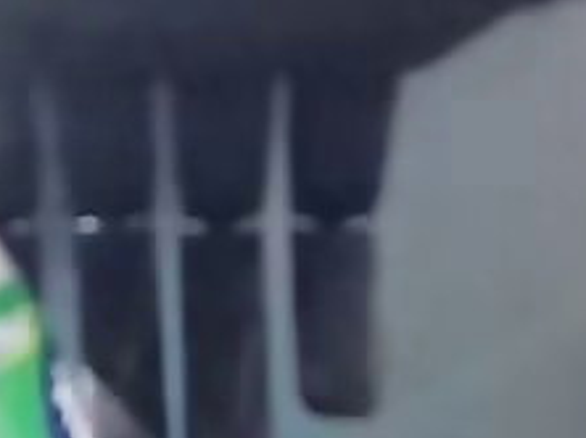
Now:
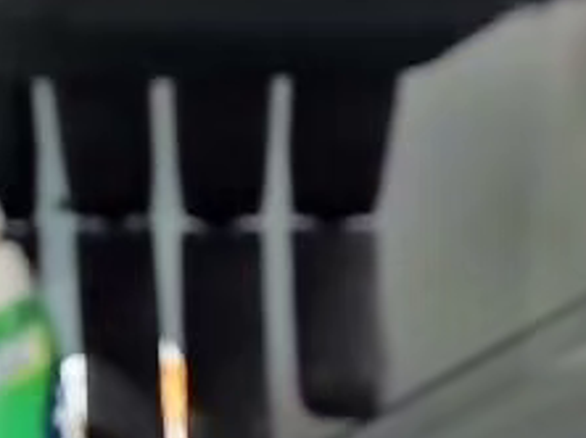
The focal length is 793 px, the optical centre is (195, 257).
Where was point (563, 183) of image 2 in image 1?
out of view
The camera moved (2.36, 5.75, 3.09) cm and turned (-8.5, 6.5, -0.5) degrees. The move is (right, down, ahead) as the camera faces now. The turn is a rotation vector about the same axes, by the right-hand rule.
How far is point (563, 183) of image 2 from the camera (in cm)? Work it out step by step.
In image 1: out of view, so can't triangulate
Depth ≈ 36.0 cm
